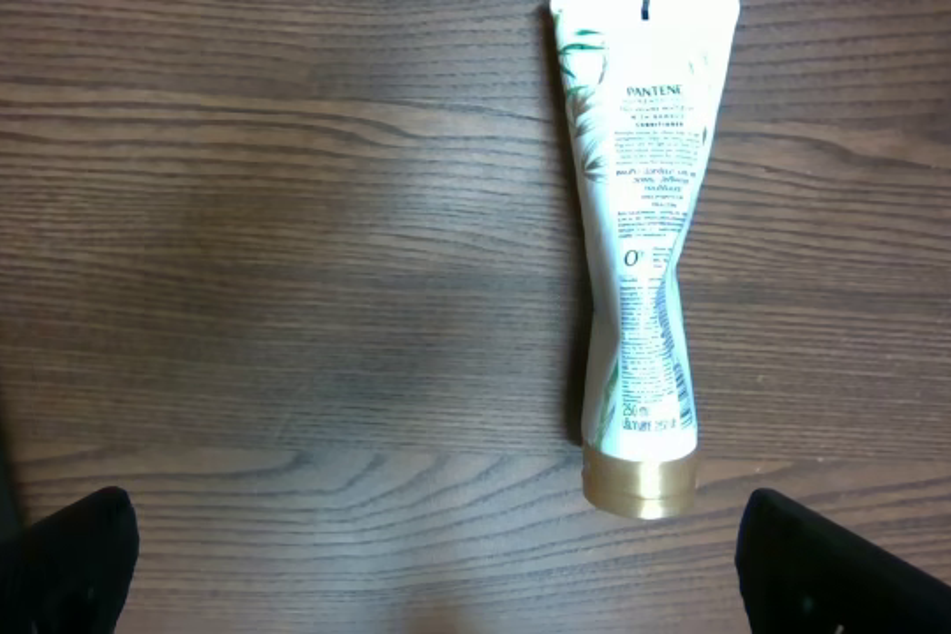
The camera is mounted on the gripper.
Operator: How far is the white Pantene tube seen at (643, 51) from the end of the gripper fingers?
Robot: About 0.204 m
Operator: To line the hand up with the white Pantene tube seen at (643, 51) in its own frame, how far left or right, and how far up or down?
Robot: Right 0.084 m, up 0.068 m
